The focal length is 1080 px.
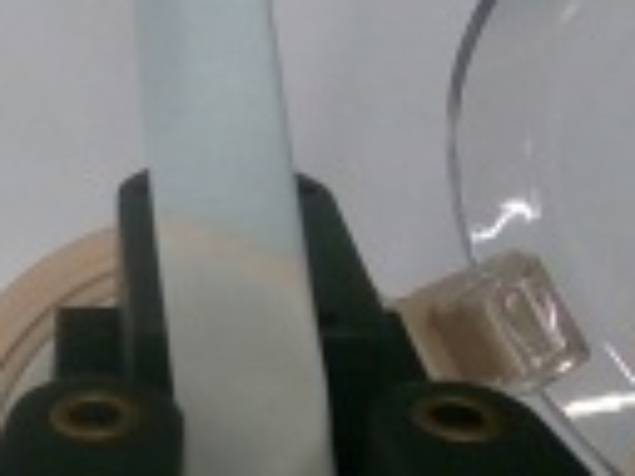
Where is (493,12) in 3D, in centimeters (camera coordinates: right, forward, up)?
(1.9, 12.6, 2.5)

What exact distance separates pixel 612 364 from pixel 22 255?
5.59 inches

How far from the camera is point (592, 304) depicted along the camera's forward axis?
15.3 centimetres

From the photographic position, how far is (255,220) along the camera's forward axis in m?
0.092

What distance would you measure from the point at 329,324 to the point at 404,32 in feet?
0.656

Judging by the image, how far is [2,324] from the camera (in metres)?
0.149

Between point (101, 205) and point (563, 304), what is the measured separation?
13.1 cm

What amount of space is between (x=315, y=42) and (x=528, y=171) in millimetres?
140

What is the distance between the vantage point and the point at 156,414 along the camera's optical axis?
0.258 feet

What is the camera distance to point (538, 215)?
0.149 metres

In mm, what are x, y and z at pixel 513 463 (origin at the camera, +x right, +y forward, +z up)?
(13, 76, -15)

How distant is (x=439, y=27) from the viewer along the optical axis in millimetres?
286

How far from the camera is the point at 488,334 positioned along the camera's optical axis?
15.6 cm

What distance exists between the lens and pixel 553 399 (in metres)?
0.152

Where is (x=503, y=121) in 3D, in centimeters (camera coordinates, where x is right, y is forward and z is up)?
(2.2, 14.0, 1.4)

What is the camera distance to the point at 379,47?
28.1cm

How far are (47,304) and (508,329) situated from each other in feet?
0.212
